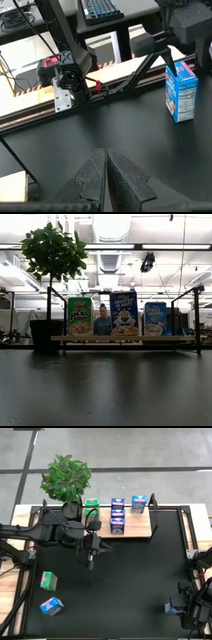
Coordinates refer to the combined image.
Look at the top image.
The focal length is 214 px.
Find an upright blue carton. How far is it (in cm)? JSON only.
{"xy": [181, 92], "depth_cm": 44.3}
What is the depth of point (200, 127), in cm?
48.1
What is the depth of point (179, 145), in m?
0.463
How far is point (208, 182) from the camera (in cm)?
39.6
